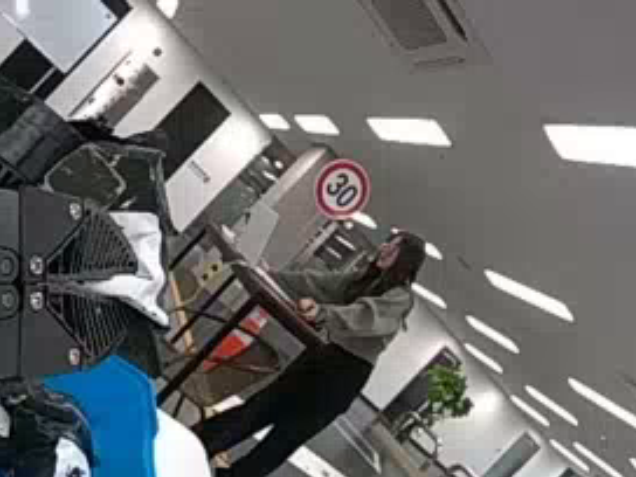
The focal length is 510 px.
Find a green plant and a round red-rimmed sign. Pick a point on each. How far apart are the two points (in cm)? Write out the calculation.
Green plant: pixel (450, 391), depth ~ 662.1 cm
Round red-rimmed sign: pixel (342, 190), depth ~ 404.9 cm
Gap across the image ~ 273.6 cm
Depth gap = 662.1 - 404.9 = 257.2 cm
Straight-line distance = sqrt(gap across the image**2 + depth gap**2) = sqrt(273.6**2 + 257.2**2) = 375.5 cm
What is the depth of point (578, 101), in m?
2.602
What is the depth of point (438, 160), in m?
4.347
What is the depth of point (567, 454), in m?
6.410
